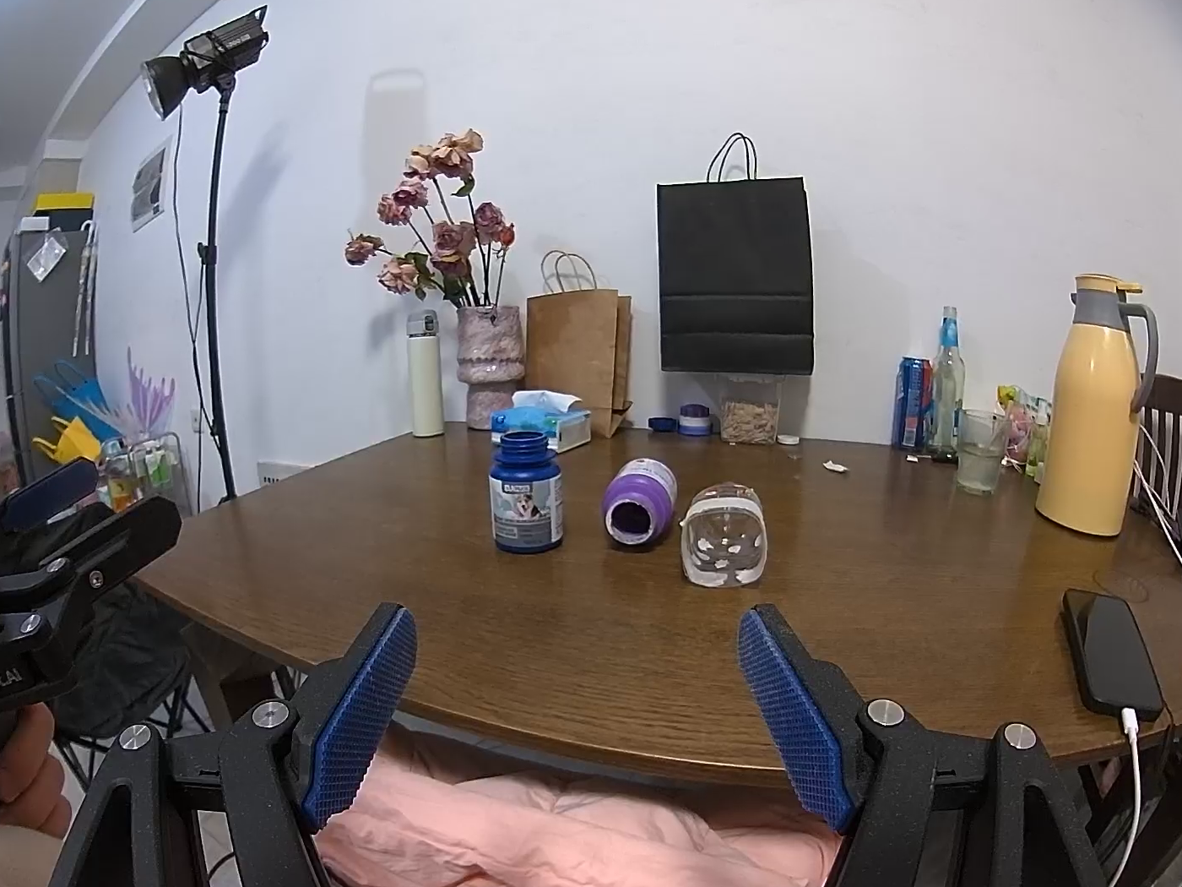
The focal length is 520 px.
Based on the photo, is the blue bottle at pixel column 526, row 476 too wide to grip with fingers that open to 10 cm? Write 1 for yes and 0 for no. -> 0
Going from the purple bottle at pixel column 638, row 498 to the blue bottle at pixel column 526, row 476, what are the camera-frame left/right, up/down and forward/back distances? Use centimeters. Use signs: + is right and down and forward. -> (-9.4, -1.9, -0.4)
